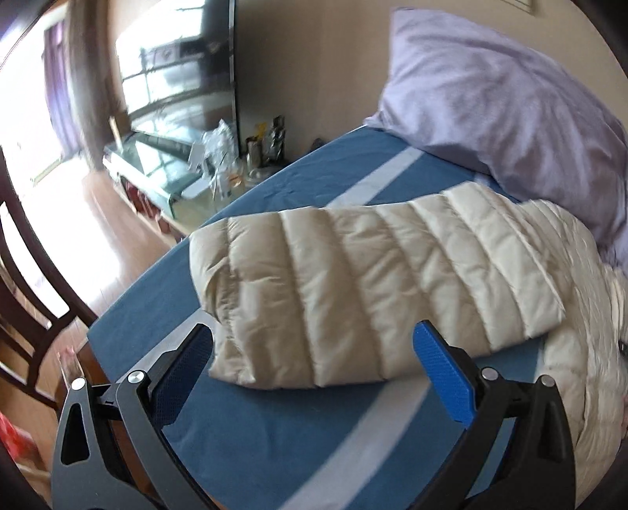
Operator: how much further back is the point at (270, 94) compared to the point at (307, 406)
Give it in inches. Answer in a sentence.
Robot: Subtracting the depth of the point at (307, 406) from that of the point at (270, 94) gives 21.2 inches.
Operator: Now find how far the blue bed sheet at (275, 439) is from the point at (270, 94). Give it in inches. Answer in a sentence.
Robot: Measured in 3D, the distance from the point at (270, 94) to the blue bed sheet at (275, 439) is 33.2 inches.
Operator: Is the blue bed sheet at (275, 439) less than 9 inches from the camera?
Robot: yes
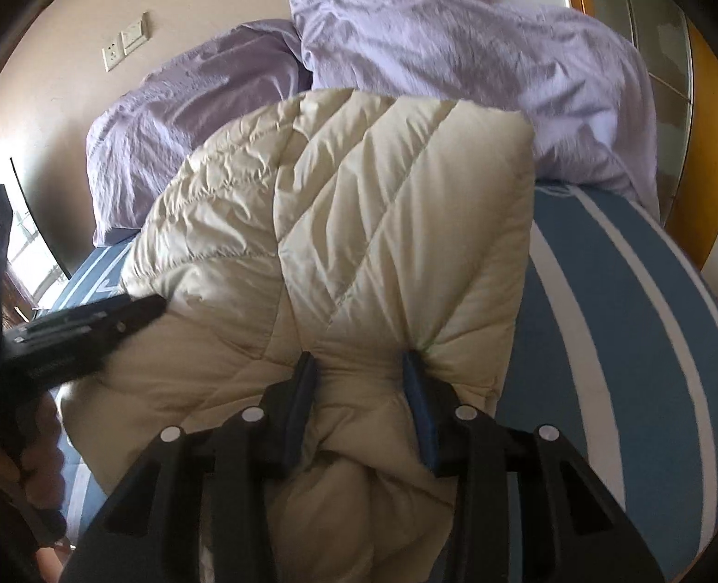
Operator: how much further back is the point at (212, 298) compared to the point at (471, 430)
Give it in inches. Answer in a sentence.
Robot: Subtracting the depth of the point at (471, 430) from that of the point at (212, 298) gives 2.3 inches.
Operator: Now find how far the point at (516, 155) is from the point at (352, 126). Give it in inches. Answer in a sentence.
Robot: Measured in 3D, the distance from the point at (352, 126) to the point at (516, 155) is 3.0 inches.
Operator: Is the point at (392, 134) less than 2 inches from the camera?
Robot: no
